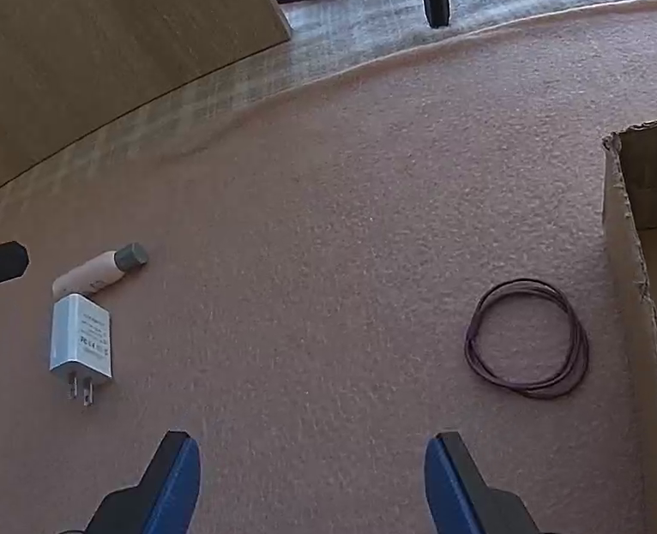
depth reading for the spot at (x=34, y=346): 33.5 centimetres
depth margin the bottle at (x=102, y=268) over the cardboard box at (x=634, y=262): 17.2 centimetres
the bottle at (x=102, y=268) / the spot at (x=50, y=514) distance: 15.8 centimetres
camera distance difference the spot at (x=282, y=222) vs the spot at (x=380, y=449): 8.2 centimetres
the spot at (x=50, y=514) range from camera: 26.0 centimetres
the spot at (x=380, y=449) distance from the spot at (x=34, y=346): 26.5 centimetres
